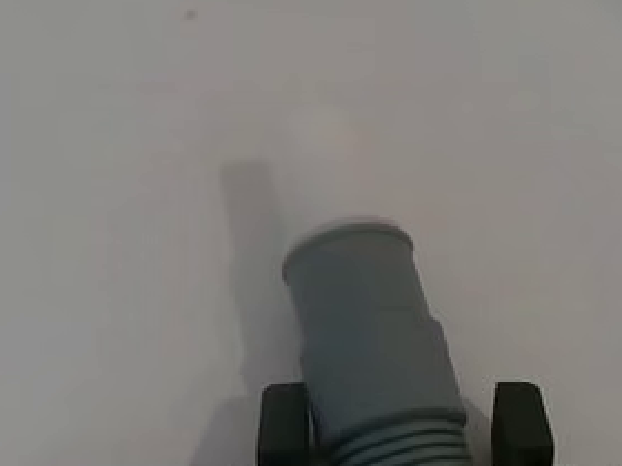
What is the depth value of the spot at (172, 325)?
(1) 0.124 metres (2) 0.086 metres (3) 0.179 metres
(3)
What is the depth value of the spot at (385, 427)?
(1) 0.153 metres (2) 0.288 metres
(1)
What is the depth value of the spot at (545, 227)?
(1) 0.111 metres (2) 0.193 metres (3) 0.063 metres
(2)
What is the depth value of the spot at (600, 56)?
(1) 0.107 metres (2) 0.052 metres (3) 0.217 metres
(3)
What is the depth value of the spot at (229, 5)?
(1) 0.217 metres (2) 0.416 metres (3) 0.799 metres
(1)
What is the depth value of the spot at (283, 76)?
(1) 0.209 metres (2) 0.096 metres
(1)
